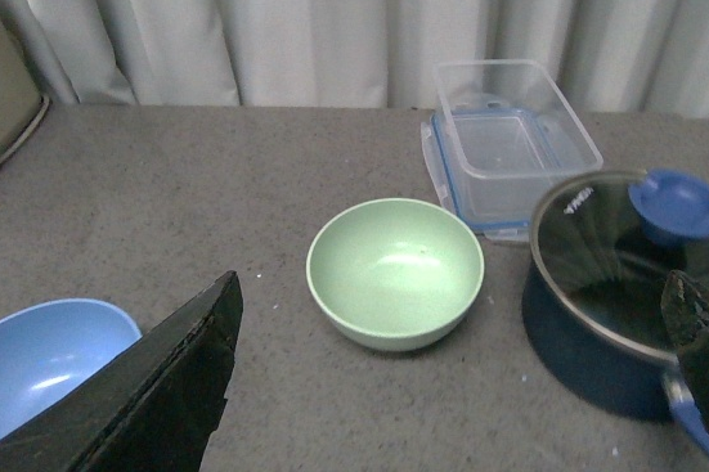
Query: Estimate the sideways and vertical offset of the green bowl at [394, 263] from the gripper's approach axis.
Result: left: 0.5 inches, down: 8.6 inches
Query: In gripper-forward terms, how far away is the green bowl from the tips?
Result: 10.3 inches
